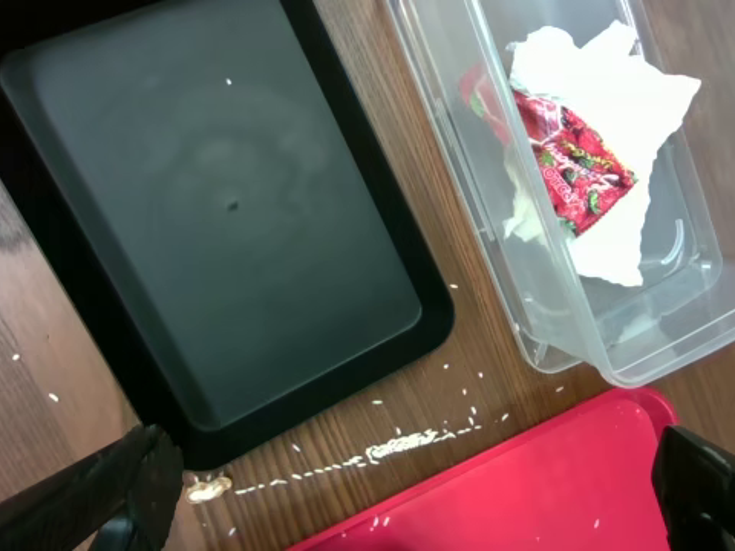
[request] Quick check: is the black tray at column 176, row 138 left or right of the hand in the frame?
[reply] left
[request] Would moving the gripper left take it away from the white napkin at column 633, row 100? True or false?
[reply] true
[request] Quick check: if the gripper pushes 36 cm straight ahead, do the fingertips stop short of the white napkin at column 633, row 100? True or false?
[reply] false
